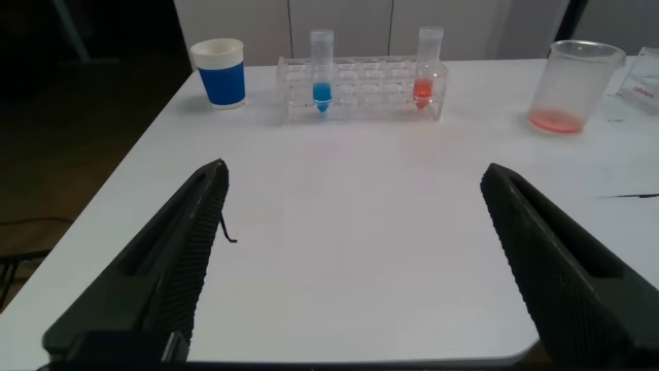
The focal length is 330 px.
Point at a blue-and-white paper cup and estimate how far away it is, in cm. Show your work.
Location: (216, 53)
Edge pixels: (216, 40), (219, 109)
Size in the image = √((219 - 216)² + (109 - 40)²) = 69 px
True size ≈ 10.8 cm
Distance = focal length · true size / size in the image = 330 · 10.8 / 69 = 51.7 cm
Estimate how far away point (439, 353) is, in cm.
23.7
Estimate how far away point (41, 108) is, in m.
2.299
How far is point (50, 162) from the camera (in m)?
1.806
